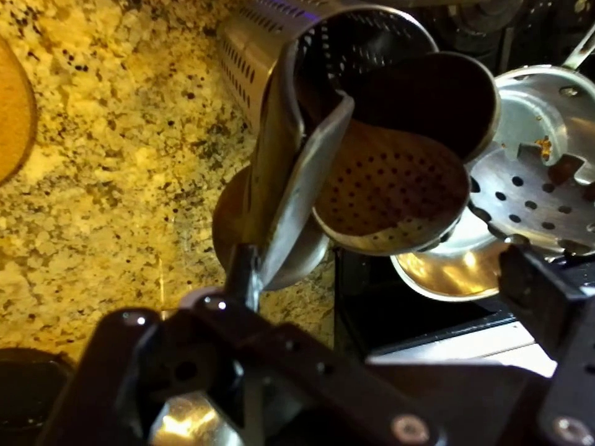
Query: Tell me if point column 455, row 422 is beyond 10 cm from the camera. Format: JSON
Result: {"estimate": false}
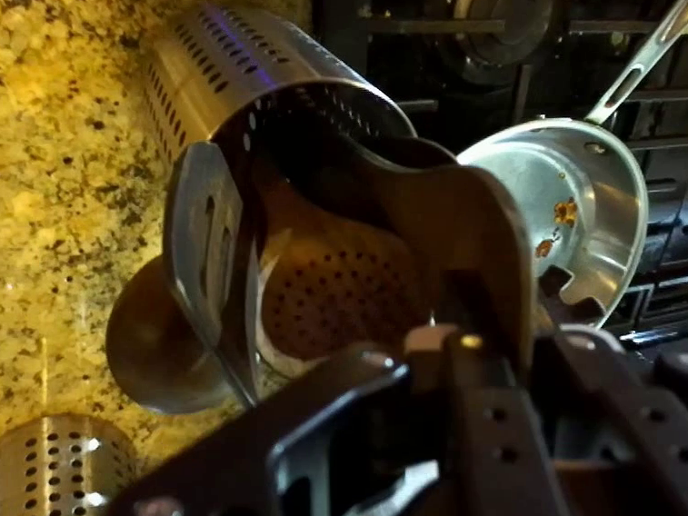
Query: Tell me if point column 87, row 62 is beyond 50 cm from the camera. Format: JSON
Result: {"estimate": false}
